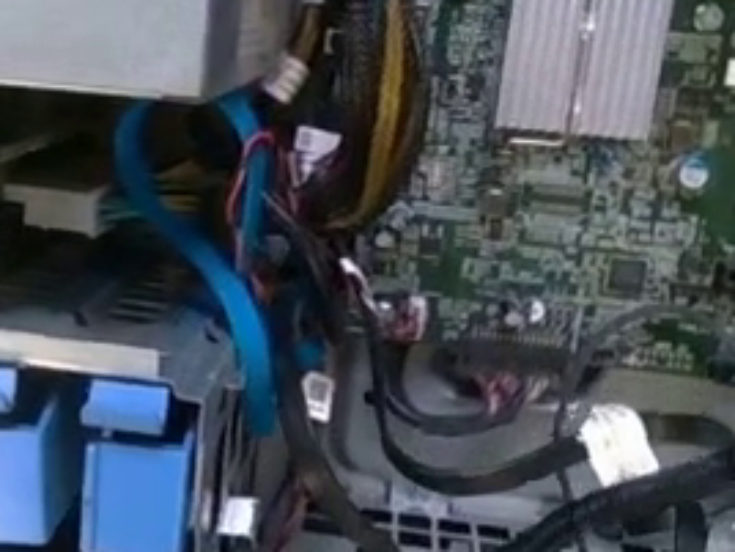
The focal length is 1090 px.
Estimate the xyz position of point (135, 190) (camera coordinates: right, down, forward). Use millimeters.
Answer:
(-59, -22, 270)

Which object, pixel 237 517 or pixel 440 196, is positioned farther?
pixel 440 196

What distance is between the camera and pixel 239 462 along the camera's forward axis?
11.36 inches

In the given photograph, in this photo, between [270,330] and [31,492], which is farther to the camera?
[270,330]

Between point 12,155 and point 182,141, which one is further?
point 182,141

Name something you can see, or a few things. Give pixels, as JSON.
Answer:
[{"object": "black wires", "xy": [632, 484]}, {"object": "blue wire", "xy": [212, 267]}]

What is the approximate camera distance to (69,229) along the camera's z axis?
0.268m

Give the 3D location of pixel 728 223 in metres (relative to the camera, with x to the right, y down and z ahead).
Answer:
(0.106, -0.015, 0.341)

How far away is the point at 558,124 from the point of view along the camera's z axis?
32.7 cm

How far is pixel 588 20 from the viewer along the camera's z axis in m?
0.320

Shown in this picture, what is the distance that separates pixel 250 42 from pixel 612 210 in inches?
5.55

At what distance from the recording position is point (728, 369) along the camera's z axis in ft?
1.142

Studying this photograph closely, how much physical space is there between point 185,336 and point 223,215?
53 millimetres

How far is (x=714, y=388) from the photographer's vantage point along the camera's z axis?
0.365 m

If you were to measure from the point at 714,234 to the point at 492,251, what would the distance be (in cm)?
6.5

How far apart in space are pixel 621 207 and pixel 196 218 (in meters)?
0.136

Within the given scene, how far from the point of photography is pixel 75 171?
27.0 cm

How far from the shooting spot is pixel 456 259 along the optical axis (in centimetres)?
34.5
